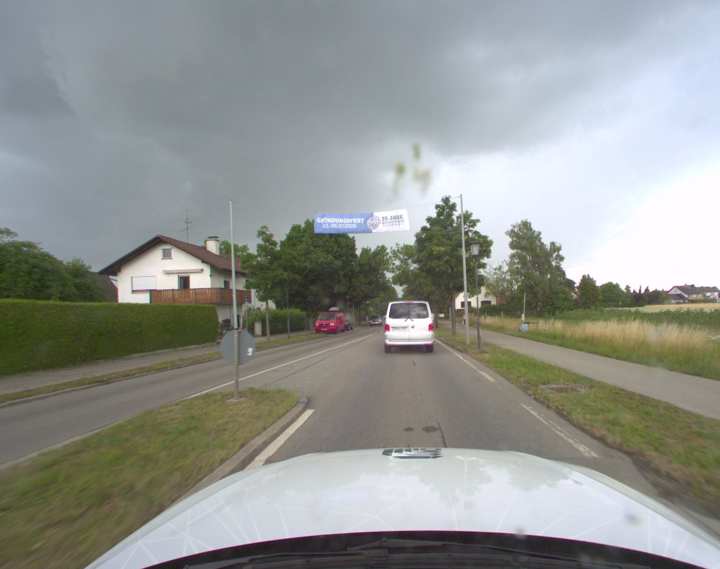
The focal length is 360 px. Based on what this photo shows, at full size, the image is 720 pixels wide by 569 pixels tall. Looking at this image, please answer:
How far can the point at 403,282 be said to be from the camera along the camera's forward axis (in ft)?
109

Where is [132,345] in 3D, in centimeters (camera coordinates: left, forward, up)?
(884, 1556, -244)

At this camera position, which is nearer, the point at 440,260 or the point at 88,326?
the point at 88,326

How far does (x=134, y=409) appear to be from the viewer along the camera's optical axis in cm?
657

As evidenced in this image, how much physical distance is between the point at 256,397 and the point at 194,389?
2.62 meters

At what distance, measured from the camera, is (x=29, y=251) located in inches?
735

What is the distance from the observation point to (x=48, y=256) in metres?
19.6

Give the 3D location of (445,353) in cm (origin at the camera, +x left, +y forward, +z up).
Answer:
(-321, 1300, -250)

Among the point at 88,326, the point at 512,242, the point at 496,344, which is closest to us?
the point at 88,326

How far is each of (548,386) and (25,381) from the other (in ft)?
42.7

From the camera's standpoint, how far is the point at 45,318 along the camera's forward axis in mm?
11997

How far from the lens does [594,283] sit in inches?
2317

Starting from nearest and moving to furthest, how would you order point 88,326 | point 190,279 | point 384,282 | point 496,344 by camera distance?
point 88,326
point 496,344
point 190,279
point 384,282

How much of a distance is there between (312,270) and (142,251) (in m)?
16.2

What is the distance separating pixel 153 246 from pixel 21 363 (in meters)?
23.7

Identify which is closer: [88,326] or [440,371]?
[440,371]

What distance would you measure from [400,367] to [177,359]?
9055 mm

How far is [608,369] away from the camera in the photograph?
8.32 m

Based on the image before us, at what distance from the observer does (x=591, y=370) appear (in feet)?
27.1

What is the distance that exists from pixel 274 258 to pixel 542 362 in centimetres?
1737

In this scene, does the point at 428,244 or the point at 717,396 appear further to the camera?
the point at 428,244

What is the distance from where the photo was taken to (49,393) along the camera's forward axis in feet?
28.8

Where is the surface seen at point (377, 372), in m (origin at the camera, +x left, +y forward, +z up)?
(-0.50, 9.18, -2.22)
